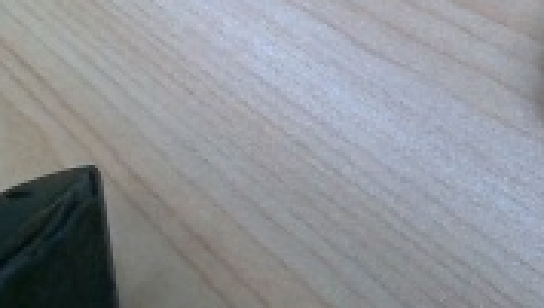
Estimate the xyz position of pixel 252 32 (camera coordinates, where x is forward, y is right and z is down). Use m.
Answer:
(0.119, -0.003, -0.022)

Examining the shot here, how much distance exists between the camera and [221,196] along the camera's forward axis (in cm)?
10.6

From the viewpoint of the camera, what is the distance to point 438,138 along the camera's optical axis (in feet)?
0.345

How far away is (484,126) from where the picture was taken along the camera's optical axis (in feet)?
0.344

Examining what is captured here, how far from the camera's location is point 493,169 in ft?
0.332

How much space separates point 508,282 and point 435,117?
0.029 m

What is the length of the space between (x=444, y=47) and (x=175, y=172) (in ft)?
0.163

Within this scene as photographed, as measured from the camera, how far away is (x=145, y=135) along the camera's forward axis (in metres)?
0.113

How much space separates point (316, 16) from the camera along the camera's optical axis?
0.119 meters

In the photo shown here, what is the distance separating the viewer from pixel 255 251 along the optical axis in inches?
3.98

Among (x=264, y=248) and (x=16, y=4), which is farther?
(x=16, y=4)

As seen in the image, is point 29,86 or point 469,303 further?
point 29,86

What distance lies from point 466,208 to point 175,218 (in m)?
0.044

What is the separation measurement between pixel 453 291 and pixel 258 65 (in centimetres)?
5.0

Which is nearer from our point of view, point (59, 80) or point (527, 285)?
point (527, 285)

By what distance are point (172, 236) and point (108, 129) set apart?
22 mm

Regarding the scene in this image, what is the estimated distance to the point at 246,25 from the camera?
12.0 cm

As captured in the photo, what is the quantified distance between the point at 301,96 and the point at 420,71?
21mm

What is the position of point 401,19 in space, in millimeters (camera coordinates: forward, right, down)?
(116, 23, -24)

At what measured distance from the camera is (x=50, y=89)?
0.391ft

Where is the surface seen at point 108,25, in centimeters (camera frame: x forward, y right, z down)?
(12.4, -2.9, -2.3)
